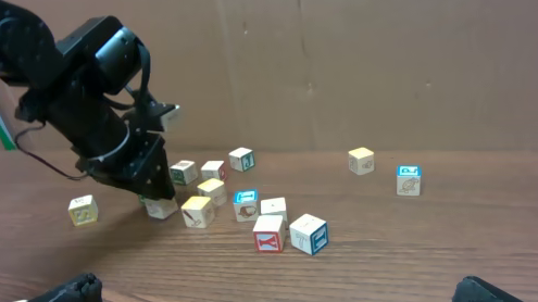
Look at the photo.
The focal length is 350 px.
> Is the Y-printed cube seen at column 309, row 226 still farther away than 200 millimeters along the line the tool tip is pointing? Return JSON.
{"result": true}
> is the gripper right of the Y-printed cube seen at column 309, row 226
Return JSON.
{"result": false}
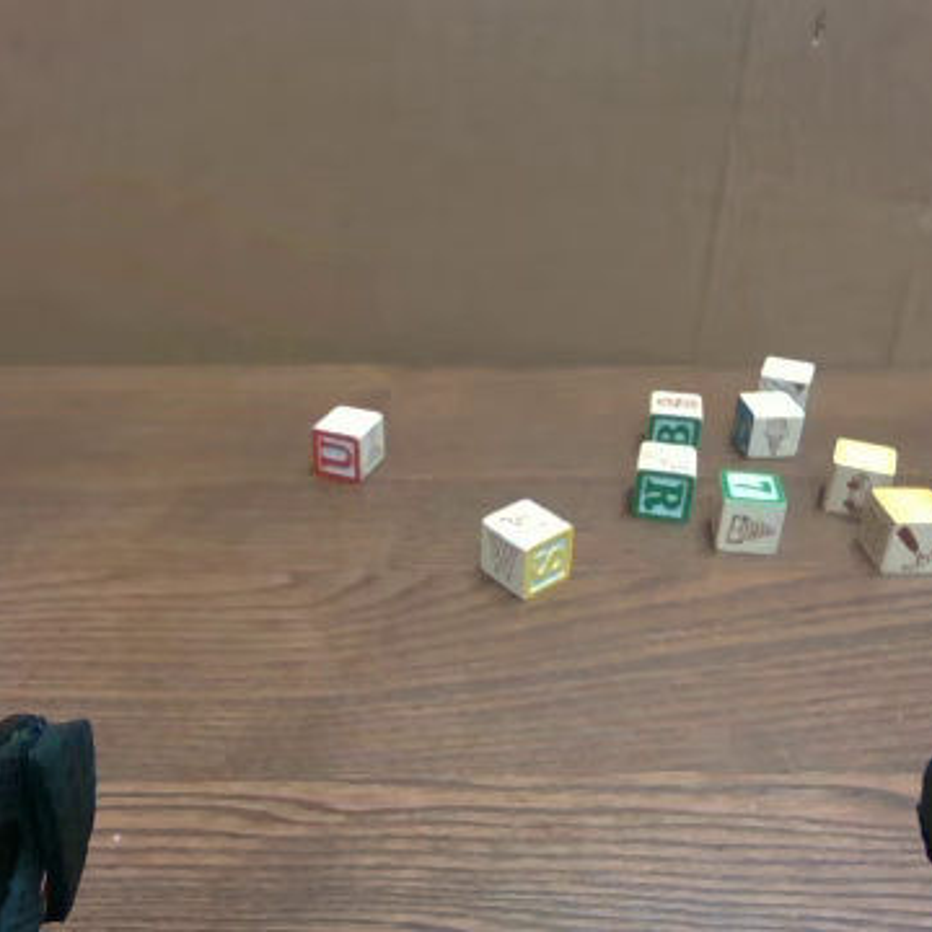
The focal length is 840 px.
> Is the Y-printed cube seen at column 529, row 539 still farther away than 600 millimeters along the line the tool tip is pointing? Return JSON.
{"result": false}
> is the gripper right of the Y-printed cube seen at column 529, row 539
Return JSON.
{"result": false}
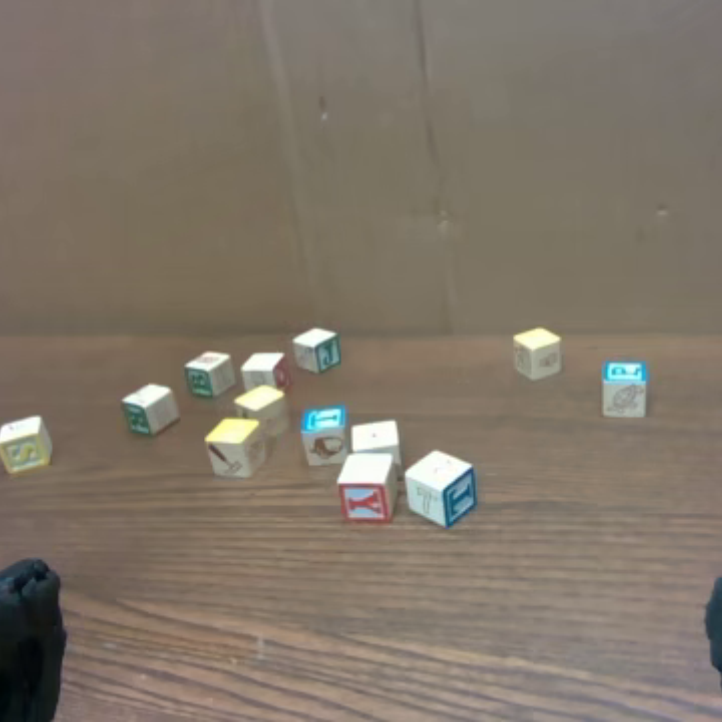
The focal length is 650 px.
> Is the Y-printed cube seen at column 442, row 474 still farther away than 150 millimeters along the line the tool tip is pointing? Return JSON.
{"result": true}
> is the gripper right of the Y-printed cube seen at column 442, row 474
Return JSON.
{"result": false}
